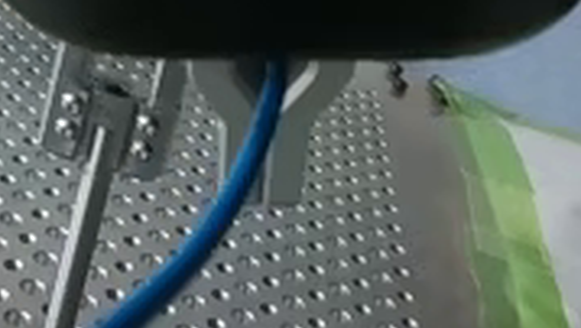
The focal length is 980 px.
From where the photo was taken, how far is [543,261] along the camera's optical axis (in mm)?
513

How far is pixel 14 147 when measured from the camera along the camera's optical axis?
1.463ft

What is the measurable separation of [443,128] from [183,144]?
0.680 feet

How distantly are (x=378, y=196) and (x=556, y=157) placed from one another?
7.86 inches

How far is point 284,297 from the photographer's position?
0.408m

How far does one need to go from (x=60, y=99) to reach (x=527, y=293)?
11.94 inches

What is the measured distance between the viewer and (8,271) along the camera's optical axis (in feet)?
1.189

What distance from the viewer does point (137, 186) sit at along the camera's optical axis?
0.450 m

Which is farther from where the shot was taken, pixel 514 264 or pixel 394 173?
pixel 394 173

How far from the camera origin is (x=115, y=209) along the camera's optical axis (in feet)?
1.401

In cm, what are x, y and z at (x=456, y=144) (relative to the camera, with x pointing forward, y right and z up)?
(62.3, 10.2, 1.2)

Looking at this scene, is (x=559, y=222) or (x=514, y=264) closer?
(x=514, y=264)

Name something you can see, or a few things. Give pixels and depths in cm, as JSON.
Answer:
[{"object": "post", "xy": [73, 254], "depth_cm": 25.6}, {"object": "clip", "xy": [108, 108], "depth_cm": 23.5}]

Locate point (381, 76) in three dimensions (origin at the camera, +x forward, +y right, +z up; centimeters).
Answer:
(70.1, 6.3, 6.2)

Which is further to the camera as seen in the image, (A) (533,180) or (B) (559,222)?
(A) (533,180)

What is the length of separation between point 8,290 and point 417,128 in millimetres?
338

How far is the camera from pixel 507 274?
19.26 inches

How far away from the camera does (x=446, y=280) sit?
46.6cm
